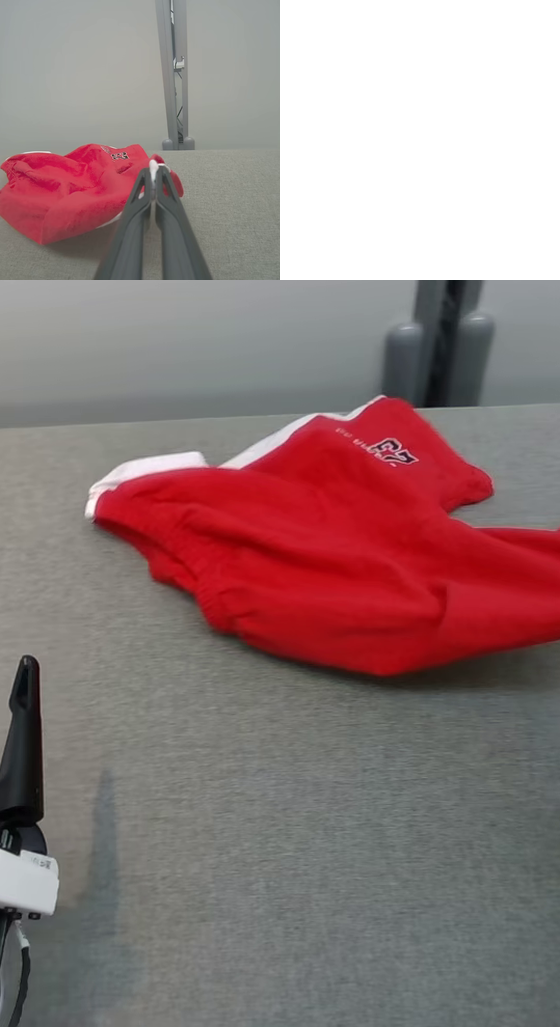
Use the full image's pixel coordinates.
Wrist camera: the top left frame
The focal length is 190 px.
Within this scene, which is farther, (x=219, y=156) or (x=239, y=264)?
(x=219, y=156)

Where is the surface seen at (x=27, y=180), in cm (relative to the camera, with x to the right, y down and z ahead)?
(-15.5, 5.6, 27.5)

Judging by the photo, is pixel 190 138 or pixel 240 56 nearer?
pixel 240 56

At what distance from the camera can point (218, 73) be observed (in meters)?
0.55

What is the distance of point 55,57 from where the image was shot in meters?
0.61

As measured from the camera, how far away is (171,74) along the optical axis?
1.899ft

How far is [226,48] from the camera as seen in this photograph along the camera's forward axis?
0.51 metres

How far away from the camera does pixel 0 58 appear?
63.6 cm

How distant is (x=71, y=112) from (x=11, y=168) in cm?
41.4

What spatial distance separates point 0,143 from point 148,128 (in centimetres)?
62.9

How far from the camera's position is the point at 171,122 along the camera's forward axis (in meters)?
0.66

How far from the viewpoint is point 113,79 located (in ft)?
2.01

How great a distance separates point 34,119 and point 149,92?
444 millimetres

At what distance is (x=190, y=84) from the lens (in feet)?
1.92

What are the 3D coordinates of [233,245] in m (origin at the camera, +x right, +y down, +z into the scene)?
(0.101, 0.114, 0.203)

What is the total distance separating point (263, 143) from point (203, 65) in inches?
13.08

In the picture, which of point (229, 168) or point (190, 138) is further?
point (190, 138)

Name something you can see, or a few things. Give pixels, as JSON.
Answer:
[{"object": "garment", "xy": [68, 191]}]
